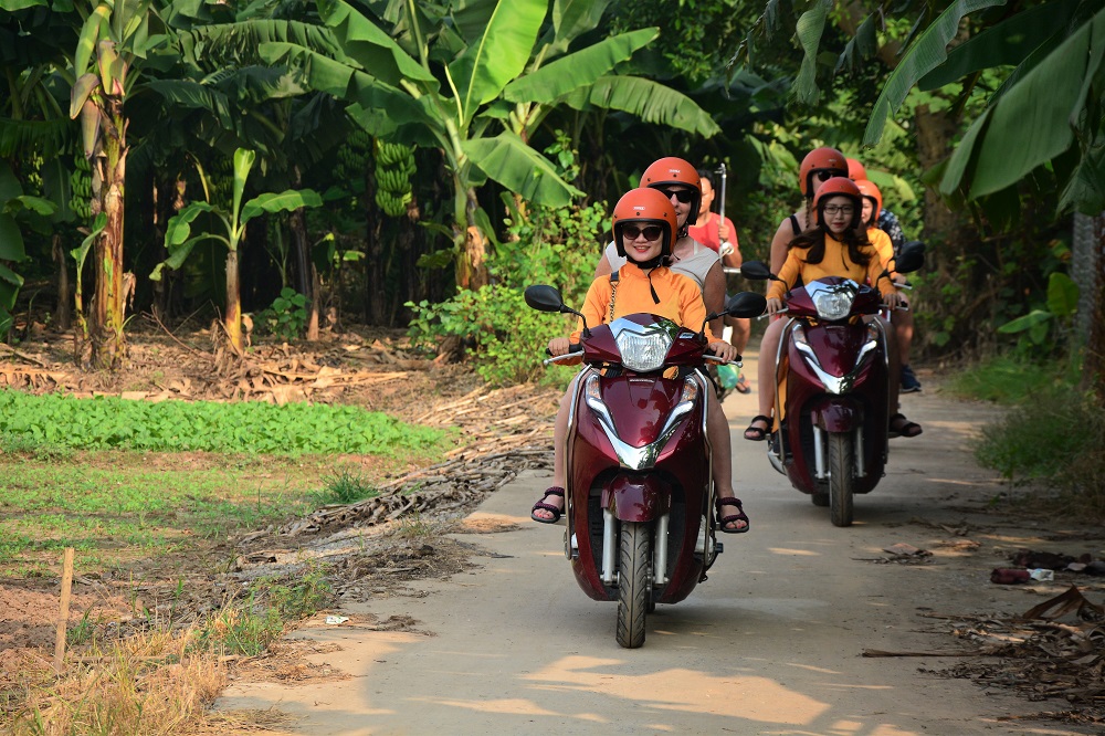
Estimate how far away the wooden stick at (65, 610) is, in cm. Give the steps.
Edge pixels: (69, 547), (58, 674)
Actual size ≈ 39.2 cm
Size in pixels = √((69 - 58)² + (674 - 547)²) = 127 px
Focal length ≈ 2710 px
Depth = focal length × actual size / size in pixels = 2710 × 39.2 / 127 = 836.5 cm
